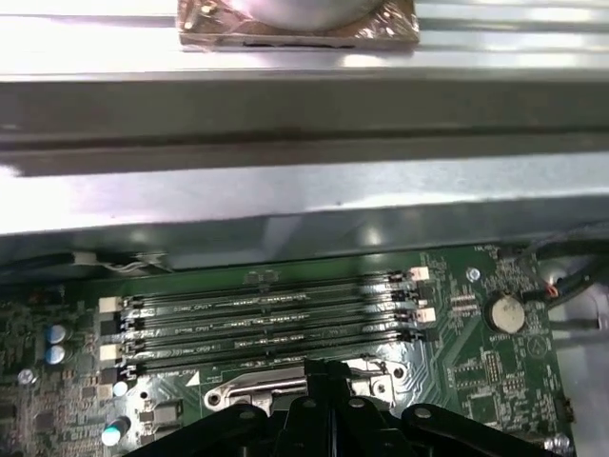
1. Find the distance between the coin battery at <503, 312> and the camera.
The depth is 20.7 cm.
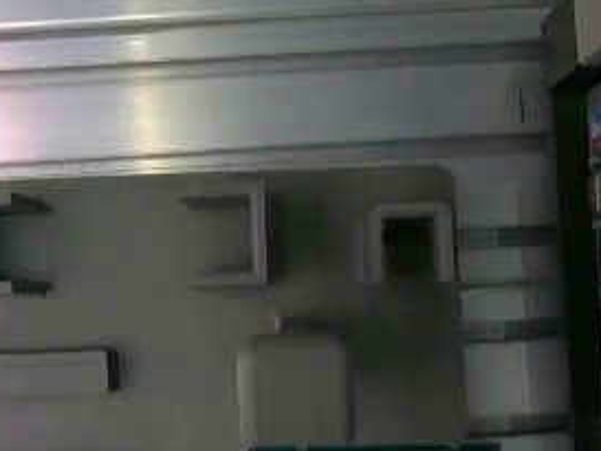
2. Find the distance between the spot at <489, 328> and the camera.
The depth is 36.5 cm.
